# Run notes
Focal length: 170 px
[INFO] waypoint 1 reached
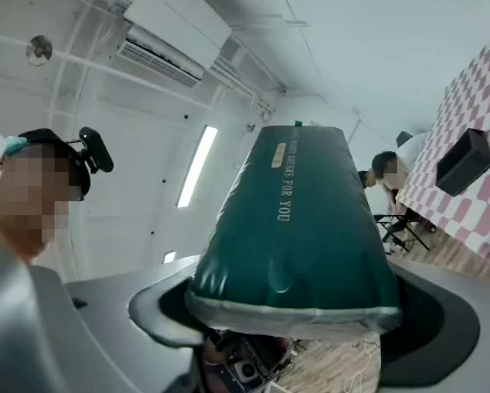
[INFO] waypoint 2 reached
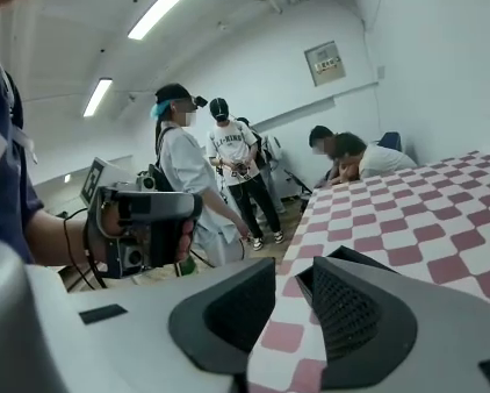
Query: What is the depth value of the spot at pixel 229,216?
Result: Somewhere near 83 centimetres.
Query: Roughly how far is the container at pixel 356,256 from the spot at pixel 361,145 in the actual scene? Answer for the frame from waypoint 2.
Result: It comes to 106 centimetres.
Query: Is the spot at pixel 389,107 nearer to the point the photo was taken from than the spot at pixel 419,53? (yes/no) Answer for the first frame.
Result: no
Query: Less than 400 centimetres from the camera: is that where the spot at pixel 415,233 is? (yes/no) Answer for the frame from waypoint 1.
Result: yes
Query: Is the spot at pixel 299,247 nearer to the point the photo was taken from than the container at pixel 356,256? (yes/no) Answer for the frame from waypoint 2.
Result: no
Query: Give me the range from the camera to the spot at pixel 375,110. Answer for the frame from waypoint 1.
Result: Roughly 180 centimetres from the viewpoint.
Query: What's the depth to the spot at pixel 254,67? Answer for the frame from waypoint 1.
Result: It's roughly 226 centimetres from the lens.
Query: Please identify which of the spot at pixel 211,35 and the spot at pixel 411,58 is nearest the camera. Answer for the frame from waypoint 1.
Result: the spot at pixel 411,58
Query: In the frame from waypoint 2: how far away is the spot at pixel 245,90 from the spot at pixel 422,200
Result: roughly 282 centimetres
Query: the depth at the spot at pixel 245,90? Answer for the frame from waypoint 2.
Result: The depth is 254 centimetres.
